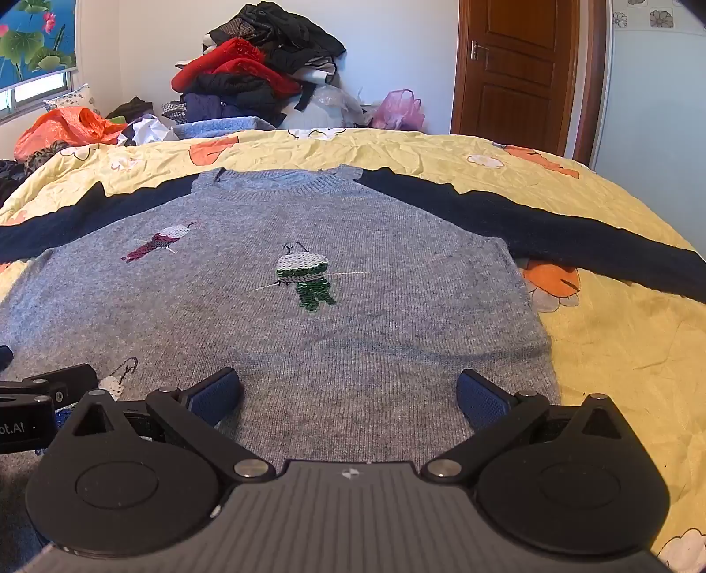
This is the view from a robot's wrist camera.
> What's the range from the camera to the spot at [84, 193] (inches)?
That's 14.5 in.
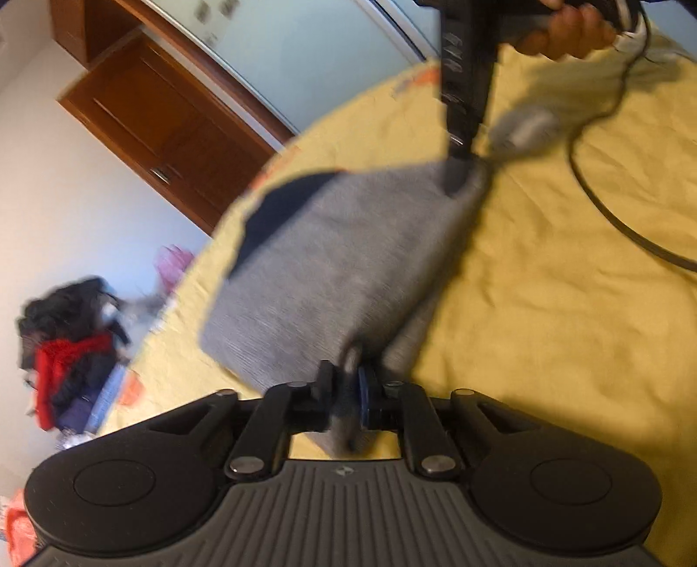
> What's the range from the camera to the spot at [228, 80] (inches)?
That's 46.4 in.
